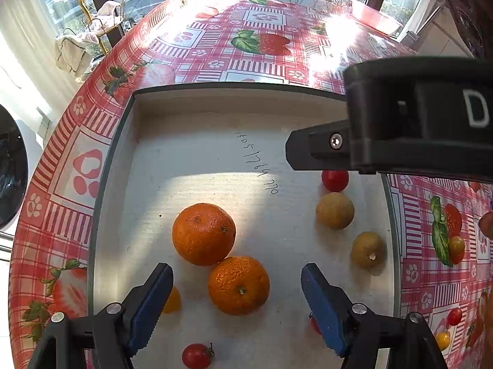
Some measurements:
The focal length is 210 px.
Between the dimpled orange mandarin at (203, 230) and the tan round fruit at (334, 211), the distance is 8.7 cm.
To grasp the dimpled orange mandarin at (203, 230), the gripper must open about 3.7 cm.
